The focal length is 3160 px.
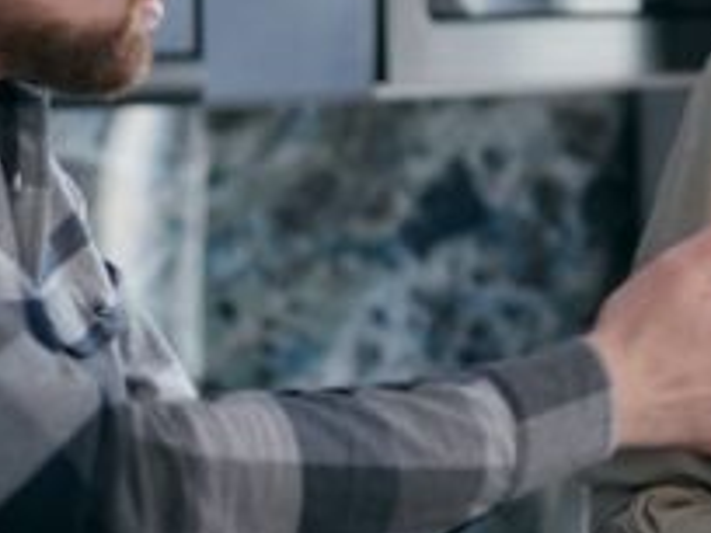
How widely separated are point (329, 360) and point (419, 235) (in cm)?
20

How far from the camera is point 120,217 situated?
3.62m

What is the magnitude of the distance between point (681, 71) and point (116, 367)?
1965mm

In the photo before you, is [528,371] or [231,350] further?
[231,350]

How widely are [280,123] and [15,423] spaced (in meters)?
2.23

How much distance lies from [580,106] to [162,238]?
0.64 meters

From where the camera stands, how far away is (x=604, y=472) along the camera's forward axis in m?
2.25

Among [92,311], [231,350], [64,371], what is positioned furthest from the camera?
[231,350]

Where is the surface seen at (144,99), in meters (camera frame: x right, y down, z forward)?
(-0.22, -0.17, 3.29)

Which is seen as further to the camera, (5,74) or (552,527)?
(552,527)

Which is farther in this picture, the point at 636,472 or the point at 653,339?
the point at 636,472

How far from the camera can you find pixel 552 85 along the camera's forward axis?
3.57m

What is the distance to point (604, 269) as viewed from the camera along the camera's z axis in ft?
13.4

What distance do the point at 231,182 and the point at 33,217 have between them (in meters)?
1.84

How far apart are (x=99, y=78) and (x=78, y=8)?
5cm

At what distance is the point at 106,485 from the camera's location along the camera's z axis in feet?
5.15

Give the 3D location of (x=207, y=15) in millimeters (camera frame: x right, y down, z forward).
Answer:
(-155, -263, 3317)

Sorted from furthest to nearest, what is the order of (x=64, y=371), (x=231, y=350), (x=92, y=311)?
(x=231, y=350)
(x=92, y=311)
(x=64, y=371)

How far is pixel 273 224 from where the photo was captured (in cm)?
379

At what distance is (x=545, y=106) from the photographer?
13.1ft

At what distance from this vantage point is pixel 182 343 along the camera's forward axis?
12.1 ft

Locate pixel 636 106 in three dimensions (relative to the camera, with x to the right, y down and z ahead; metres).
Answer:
(0.36, -0.21, 4.07)

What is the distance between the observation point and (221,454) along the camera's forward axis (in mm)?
1597
